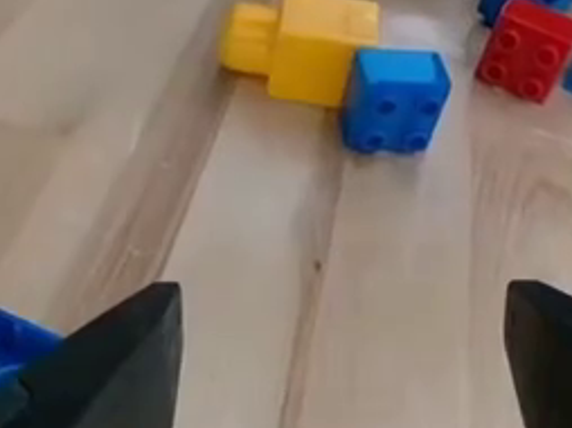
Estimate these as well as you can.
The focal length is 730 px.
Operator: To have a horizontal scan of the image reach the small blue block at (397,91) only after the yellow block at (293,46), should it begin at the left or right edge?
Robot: Left.
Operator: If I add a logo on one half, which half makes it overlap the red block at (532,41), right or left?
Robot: Right.
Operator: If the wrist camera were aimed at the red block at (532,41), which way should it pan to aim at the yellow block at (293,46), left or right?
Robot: Left.
